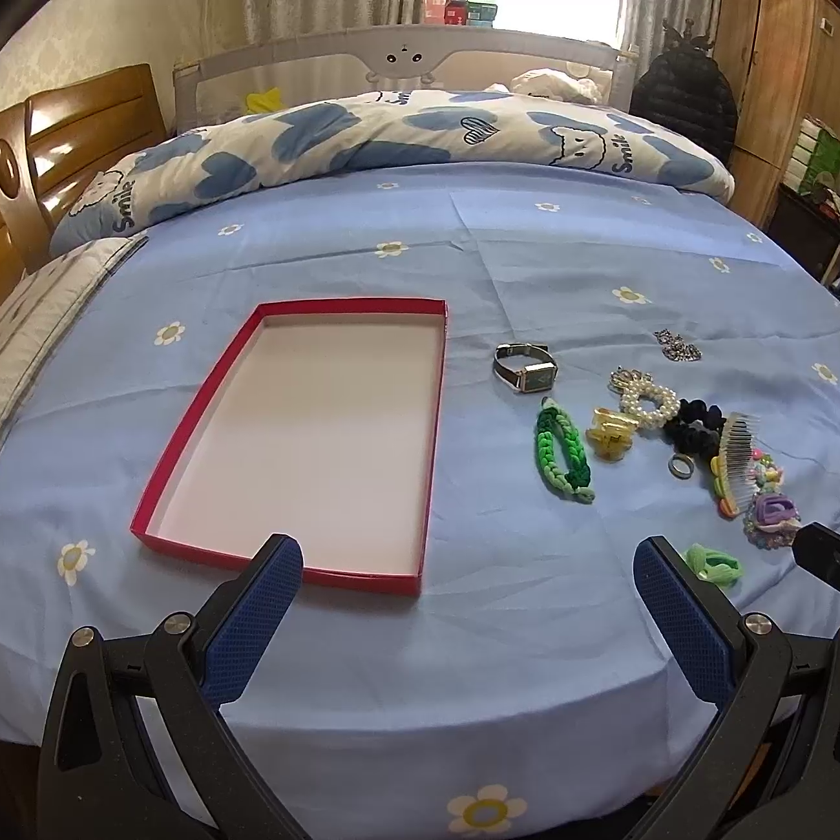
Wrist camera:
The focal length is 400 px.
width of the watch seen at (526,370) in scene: 0.059 meters
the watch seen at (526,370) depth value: 0.340 meters
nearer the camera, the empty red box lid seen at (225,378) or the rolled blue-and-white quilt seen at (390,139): the empty red box lid
